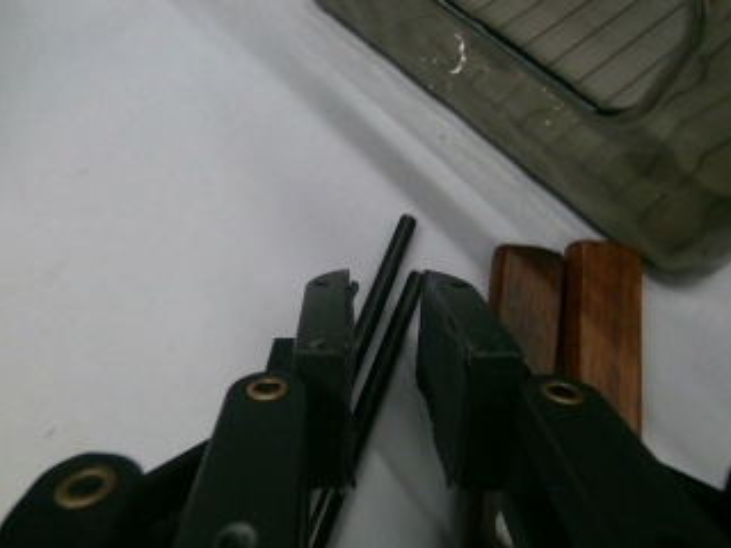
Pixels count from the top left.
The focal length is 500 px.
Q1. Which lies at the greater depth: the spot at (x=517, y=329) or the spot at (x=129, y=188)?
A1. The spot at (x=129, y=188).

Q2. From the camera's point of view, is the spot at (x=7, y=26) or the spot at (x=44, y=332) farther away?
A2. The spot at (x=7, y=26).

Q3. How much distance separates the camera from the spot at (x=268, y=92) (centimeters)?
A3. Roughly 15.0cm.

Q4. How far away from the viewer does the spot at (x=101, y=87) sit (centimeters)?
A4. Roughly 15.1cm.

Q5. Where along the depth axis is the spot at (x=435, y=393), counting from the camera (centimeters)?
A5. Roughly 8.3cm.

